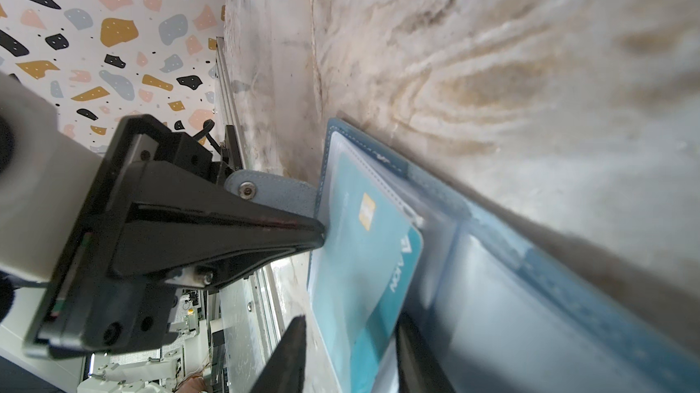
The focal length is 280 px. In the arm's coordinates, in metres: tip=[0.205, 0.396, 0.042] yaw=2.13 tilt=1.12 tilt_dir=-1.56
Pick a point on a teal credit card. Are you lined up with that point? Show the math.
Teal credit card: at (358, 270)
Going straight down, the gripper lands at: (366, 323)
Error right in the picture ≈ -0.007 m
Error up in the picture ≈ 0.016 m
Picture right, in the arm's axes = (cos(yaw), sin(yaw)) = (cos(2.13), sin(2.13)) = (-0.531, 0.848)
Picture up, in the arm's axes = (-sin(yaw), cos(yaw)) = (-0.848, -0.531)
Move = error right × picture right + error up × picture up = -0.007 × (-0.531, 0.848) + 0.016 × (-0.848, -0.531) = (-0.010, -0.014) m
Target = tip + move = (0.205, 0.396) + (-0.010, -0.014) = (0.195, 0.382) m
Length of the move = √((-0.010)² + (-0.014)²) = 0.017 m
Lined up (within 0.02 m)? 0.017 < 0.02, so yes
